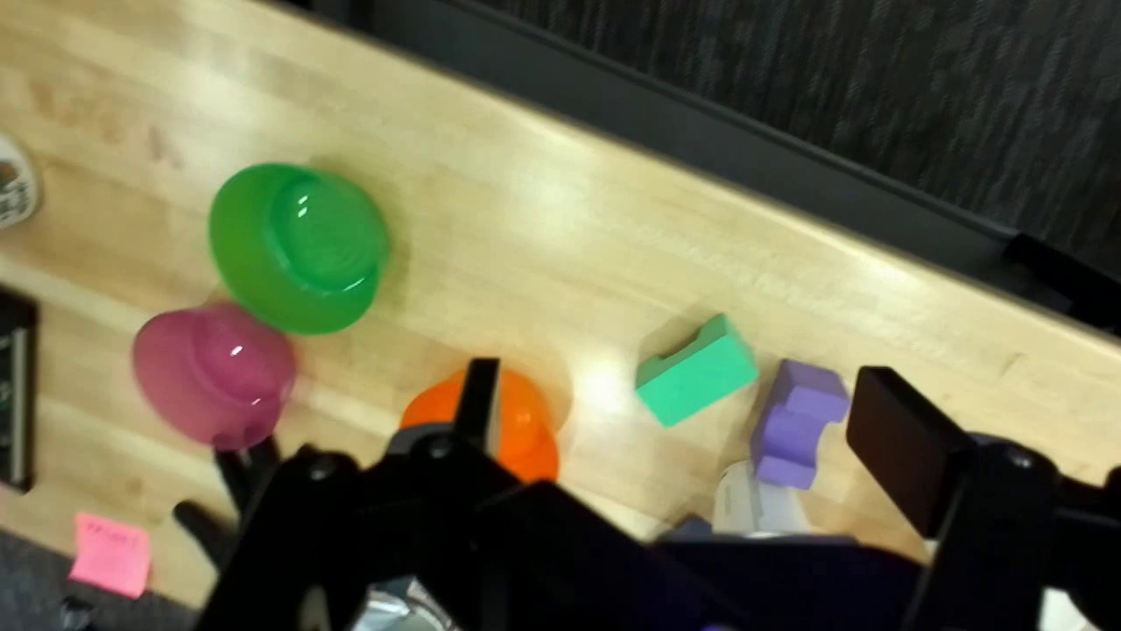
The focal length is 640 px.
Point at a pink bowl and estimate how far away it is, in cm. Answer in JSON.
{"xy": [212, 358], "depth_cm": 52.8}
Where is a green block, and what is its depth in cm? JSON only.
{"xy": [687, 379], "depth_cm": 42.2}
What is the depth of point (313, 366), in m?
0.528
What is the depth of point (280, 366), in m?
0.516
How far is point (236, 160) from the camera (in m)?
0.462
